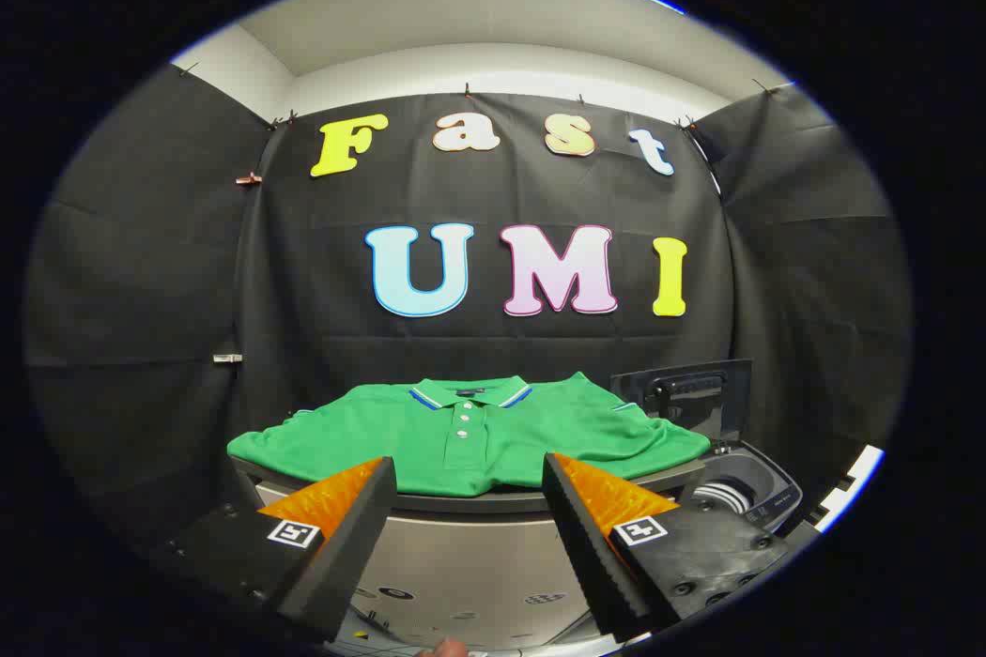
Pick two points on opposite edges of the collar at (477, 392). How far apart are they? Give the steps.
Physical size ≈ 15.5 cm
Endpoints: (412, 395), (531, 390)
Apparent size = sqrt((531 - 412)^2 + (395 - 390)^2) = 119 px
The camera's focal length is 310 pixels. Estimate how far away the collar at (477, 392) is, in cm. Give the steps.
Distance from the camera = focal length * physical size / apparent size = 310 * 15.5 / 119 = 40.4 cm
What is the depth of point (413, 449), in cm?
24.5
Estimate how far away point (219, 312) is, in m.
0.76
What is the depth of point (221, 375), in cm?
75.6
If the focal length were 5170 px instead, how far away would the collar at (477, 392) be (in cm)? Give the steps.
Distance from the camera = focal length * physical size / apparent size = 5170 * 15.5 / 119 = 673.4 cm
